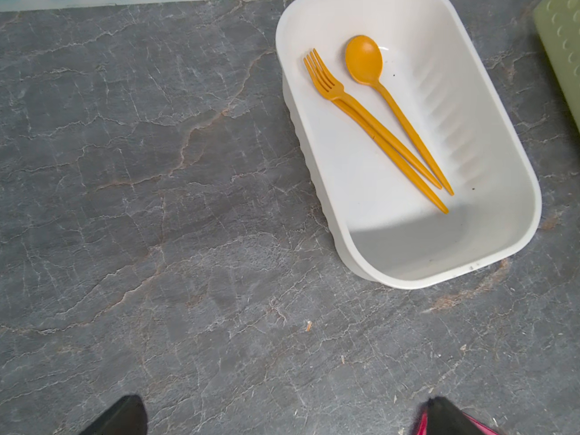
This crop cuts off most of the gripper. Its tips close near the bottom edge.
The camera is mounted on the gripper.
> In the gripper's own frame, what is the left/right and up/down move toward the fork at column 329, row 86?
right 5.2 centimeters; up 8.7 centimeters
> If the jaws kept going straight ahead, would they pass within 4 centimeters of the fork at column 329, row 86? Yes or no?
no
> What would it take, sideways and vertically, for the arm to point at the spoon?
right 8.8 centimeters; up 10.6 centimeters
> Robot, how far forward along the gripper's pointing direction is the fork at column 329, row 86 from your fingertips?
27.7 centimeters
